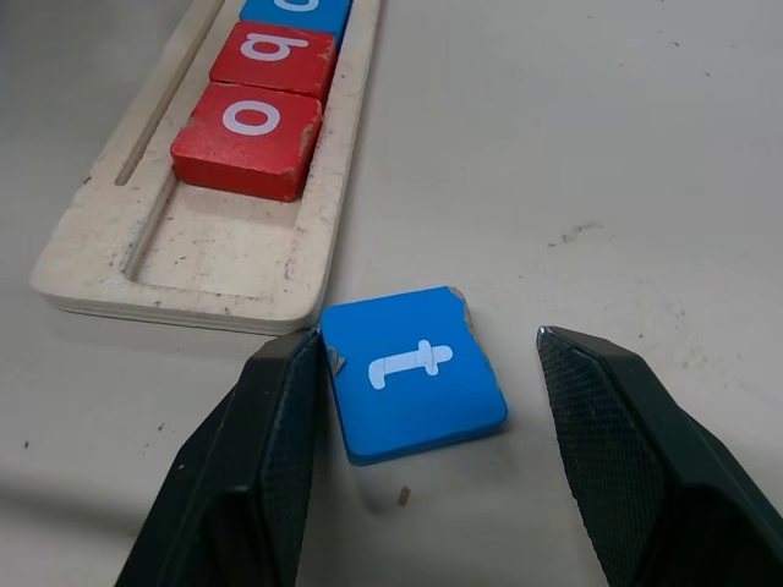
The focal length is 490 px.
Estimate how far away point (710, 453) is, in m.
0.062
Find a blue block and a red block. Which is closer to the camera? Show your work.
Blue block: pixel (417, 390), depth ≈ 8.9 cm
Red block: pixel (246, 141), depth ≈ 11.4 cm
Depths: 8.9 < 11.4
Closer: blue block
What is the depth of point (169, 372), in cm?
9.1
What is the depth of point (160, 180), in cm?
11.1
